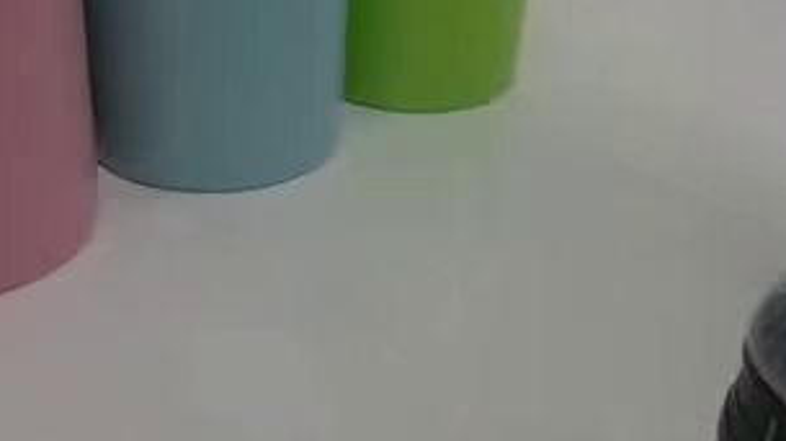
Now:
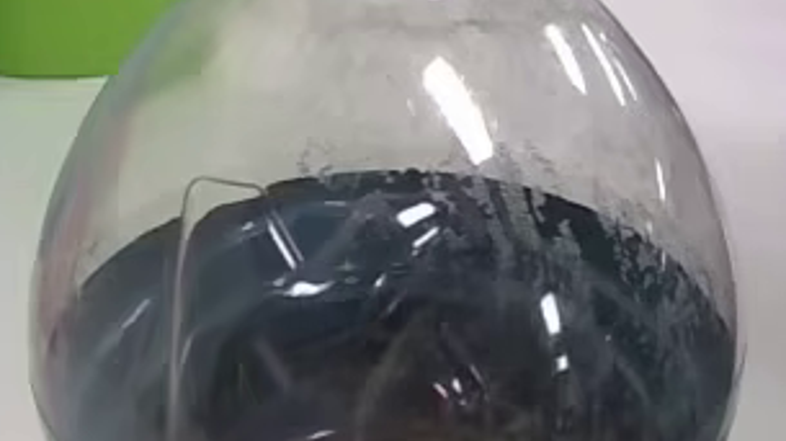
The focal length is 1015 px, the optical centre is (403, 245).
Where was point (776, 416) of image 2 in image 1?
out of view
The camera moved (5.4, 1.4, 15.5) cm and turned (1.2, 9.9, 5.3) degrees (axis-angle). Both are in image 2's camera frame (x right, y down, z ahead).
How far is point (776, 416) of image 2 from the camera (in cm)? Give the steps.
In image 1: out of view, so can't triangulate
Estimated depth ≈ 30.8 cm
